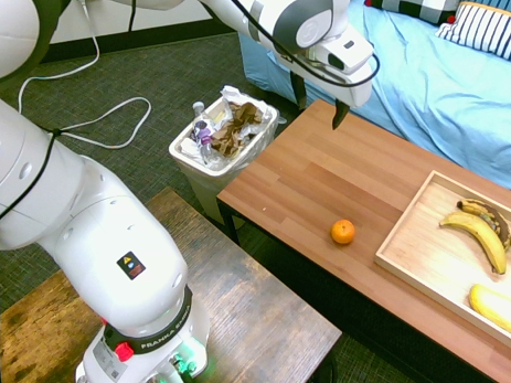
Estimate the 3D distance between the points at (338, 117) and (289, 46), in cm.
26.0
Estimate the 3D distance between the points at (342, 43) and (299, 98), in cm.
20.7
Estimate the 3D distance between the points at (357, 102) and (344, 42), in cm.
10.5
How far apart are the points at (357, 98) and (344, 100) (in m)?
0.046
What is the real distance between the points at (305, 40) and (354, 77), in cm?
14.0
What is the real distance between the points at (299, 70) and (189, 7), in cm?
41.1
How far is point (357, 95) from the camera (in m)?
0.743
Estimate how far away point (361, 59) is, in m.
0.705
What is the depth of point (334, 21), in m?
0.640
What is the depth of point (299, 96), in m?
0.883
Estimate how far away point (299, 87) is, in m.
0.864
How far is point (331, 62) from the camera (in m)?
0.715
